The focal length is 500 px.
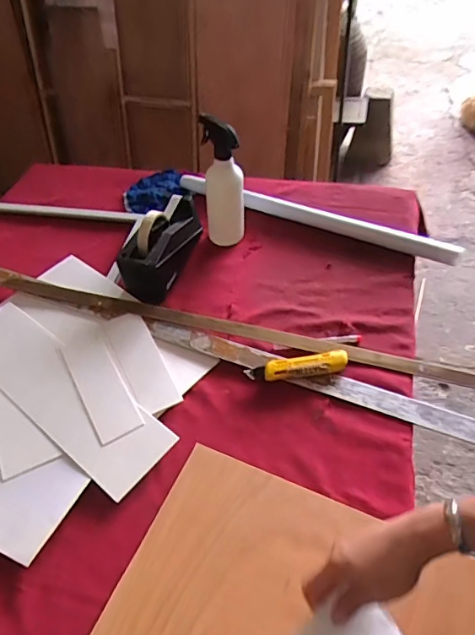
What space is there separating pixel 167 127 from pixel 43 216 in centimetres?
82.6

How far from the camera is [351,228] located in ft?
3.17

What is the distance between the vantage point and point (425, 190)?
7.575ft

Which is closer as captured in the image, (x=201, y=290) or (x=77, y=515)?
(x=77, y=515)

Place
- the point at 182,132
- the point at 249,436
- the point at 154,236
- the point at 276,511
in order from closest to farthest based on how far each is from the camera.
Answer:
the point at 276,511, the point at 249,436, the point at 154,236, the point at 182,132

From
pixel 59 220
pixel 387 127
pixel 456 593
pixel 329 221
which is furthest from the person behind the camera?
pixel 387 127

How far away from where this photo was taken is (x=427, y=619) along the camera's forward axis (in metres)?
0.53

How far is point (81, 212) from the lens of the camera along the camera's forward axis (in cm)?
106.2

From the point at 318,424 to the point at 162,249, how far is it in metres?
0.41

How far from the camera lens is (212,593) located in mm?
582

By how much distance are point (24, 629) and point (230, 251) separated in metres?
0.67

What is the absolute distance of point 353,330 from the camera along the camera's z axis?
2.668 ft

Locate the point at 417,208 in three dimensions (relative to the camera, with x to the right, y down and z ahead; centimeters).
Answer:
(37.0, -22.5, 103.5)

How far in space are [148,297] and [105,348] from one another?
0.445 feet

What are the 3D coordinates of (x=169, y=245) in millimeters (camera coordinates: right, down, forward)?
(-122, -129, 895)

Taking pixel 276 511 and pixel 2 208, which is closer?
pixel 276 511

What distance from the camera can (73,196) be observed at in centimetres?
115.1

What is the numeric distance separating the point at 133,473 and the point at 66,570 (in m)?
0.14

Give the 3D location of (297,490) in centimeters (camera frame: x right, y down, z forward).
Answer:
(7.8, 22.4, 64.7)

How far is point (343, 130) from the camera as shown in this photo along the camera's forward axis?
2.17 metres

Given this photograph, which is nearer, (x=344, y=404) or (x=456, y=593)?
(x=456, y=593)

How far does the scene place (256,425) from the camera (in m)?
0.71

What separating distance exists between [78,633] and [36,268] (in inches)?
27.91
